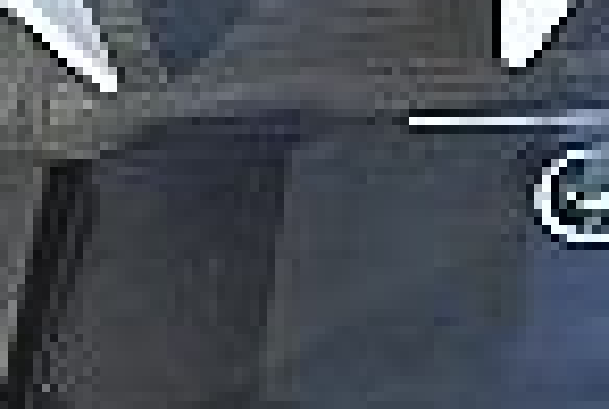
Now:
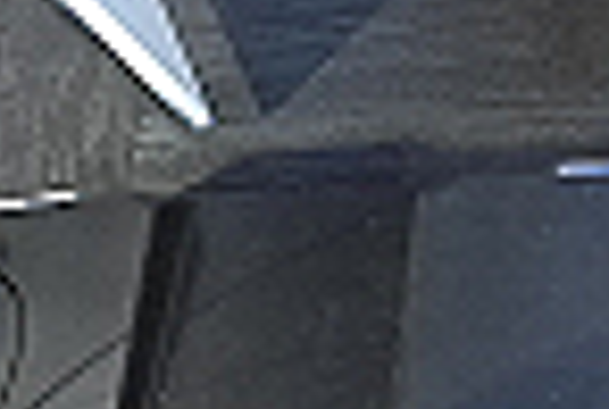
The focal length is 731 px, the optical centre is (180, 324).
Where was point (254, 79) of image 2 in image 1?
[163, 46]
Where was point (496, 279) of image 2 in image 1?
[354, 226]
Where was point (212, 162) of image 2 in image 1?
[127, 129]
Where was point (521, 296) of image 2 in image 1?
[375, 241]
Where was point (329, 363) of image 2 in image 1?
[209, 310]
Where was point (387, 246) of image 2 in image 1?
[265, 200]
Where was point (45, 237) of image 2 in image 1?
out of view
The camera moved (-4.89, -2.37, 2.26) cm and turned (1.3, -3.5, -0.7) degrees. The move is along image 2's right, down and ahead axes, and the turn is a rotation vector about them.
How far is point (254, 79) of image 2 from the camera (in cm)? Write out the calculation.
Same point in image 1: (163, 46)
Lens distortion: small
Corrected for the turn = (163, 46) rotated by (-1.3, 3.5, 0.7) degrees = (211, 65)
Disparity in x = 211 − 254 = -43 px
Pixels from centre = 211 − 180 = 31 px
Depth = (focal length × move right − pixels from centre × move ahead) ÷ disparity = (731 × (-4.89) − 31 × 2.26) ÷ (-43) = (-3574.59 − 70.06) ÷ (-43) = -3644.65 ÷ (-43) = 84.8 cm
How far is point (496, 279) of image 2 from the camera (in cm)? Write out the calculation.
Same point in image 1: (354, 226)
Lens distortion: small
Corrected for the turn = (354, 226) rotated by (-1.3, 3.5, 0.7) degrees = (402, 244)
Disparity in x = 402 − 496 = -94 px
Pixels from centre = 402 − 180 = 222 px
Depth = (focal length × move right − pixels from centre × move ahead) ÷ disparity = (731 × (-4.89) − 222 × 2.26) ÷ (-94) = (-3574.59 − 501.72) ÷ (-94) = -4076.31 ÷ (-94) = 43.4 cm
